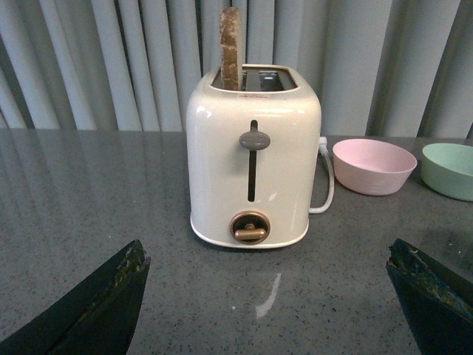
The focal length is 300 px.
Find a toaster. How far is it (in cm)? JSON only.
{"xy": [253, 136], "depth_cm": 22.8}
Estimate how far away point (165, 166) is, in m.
0.493
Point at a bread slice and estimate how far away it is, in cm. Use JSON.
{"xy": [230, 18], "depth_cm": 28.5}
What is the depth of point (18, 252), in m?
0.313
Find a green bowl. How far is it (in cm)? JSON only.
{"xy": [454, 180], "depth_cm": 40.1}
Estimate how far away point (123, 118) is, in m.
0.622
